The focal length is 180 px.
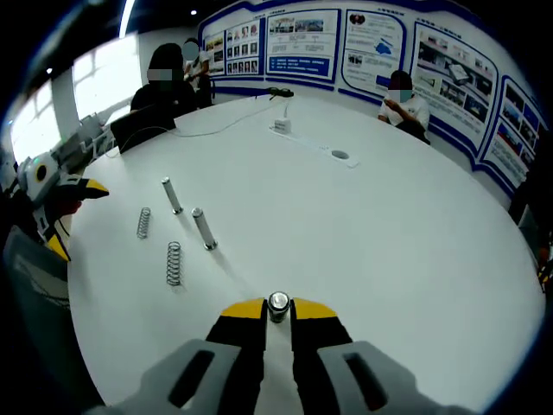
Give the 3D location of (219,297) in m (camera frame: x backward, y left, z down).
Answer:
(-0.161, 0.061, 0.084)

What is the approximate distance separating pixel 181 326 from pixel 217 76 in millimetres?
4300

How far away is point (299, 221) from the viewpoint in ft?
0.774

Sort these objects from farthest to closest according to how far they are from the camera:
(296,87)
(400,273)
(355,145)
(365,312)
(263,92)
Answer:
(263,92) → (296,87) → (355,145) → (400,273) → (365,312)

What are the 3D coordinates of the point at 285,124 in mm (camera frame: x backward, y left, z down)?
(-414, -15, -223)

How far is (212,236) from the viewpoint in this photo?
7.73 inches

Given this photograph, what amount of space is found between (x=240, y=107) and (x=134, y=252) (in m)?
0.690

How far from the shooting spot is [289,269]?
18.8 cm

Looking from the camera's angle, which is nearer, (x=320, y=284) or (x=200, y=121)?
(x=320, y=284)

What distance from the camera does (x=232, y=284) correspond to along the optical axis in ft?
0.567

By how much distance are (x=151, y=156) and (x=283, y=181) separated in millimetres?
358

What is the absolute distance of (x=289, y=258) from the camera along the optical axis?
0.650 ft

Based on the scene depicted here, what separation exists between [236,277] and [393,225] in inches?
9.08

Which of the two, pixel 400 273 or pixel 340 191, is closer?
pixel 400 273

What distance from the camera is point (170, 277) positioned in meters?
0.169

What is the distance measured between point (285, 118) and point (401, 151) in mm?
366

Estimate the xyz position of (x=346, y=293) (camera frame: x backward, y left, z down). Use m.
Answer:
(-0.168, -0.069, 0.083)

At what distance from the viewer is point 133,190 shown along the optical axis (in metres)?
0.275

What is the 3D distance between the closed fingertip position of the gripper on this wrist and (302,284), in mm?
55

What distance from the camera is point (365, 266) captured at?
0.191m

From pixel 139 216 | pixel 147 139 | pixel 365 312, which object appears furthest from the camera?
pixel 147 139

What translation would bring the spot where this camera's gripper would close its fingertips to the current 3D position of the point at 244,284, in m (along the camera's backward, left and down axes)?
(-0.048, 0.040, 0.010)

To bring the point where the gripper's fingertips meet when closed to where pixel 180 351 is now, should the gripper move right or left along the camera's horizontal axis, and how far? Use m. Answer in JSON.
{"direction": "left", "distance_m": 0.041}

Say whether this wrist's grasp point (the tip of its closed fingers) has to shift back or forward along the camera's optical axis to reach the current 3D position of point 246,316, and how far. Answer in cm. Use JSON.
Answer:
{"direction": "back", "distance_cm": 4.8}

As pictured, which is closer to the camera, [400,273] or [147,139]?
[400,273]

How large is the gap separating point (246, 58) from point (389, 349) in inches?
137.49

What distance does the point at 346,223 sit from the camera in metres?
0.237
